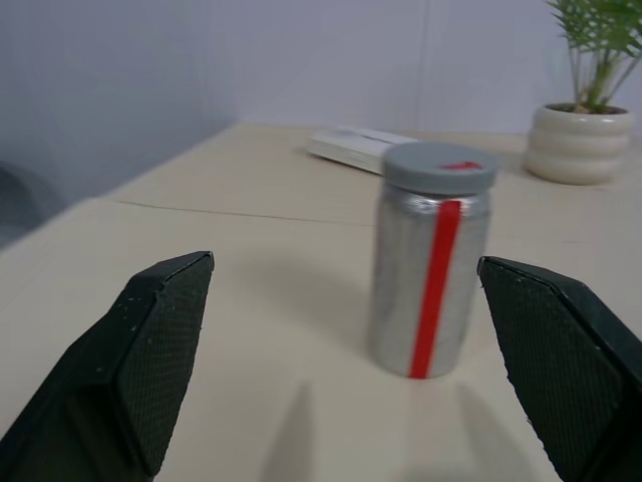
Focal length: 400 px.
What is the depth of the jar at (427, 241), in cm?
20.9
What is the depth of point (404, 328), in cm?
20.3
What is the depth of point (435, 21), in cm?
65.6
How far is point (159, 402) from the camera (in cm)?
6.9
